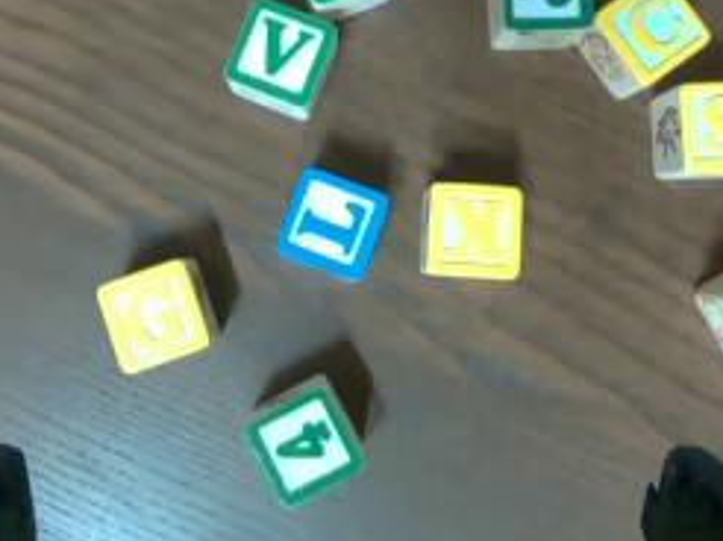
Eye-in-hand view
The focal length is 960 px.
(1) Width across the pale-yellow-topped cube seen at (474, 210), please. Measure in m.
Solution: 0.032 meters
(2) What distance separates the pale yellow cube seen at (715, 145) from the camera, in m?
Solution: 0.317 meters
